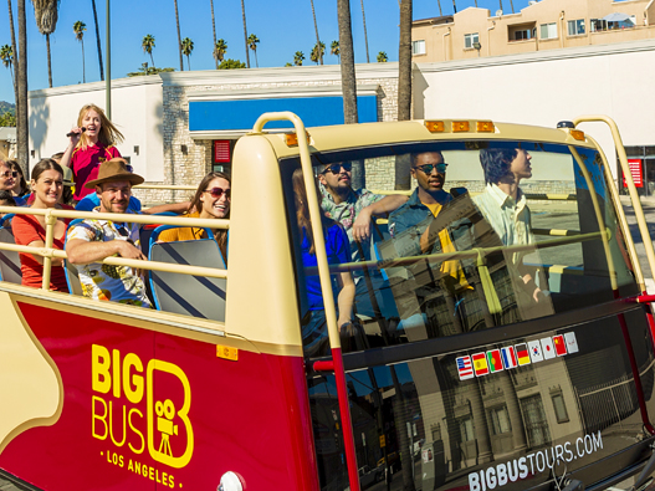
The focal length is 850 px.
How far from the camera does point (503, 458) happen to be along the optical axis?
2971 millimetres

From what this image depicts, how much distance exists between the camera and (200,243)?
345 centimetres

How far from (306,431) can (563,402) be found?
116cm

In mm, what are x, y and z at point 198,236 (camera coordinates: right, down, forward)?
(-669, -44, 4327)

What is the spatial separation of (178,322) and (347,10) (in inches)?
572

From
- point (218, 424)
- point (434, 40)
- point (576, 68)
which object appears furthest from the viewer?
point (434, 40)

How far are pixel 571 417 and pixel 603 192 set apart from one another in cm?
102

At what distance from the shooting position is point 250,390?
2.56 metres

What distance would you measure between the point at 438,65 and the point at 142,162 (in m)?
12.6

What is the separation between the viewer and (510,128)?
11.5ft

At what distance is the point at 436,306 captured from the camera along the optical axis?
114 inches

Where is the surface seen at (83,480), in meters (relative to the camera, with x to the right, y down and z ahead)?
(-0.91, 0.89, 3.09)

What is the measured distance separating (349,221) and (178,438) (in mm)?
913

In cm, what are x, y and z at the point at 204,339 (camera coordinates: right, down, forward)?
(-39, 30, 266)

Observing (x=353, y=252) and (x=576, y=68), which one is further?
(x=576, y=68)

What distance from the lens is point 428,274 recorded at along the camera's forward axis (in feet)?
9.57

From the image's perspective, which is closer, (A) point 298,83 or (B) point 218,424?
(B) point 218,424

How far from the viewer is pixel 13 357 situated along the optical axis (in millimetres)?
3415

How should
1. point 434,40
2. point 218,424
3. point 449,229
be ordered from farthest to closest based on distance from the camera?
point 434,40 > point 449,229 > point 218,424

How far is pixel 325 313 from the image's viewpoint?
2540 mm

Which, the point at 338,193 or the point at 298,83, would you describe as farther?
the point at 298,83

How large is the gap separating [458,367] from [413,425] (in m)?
0.27

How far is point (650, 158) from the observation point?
30.4 metres
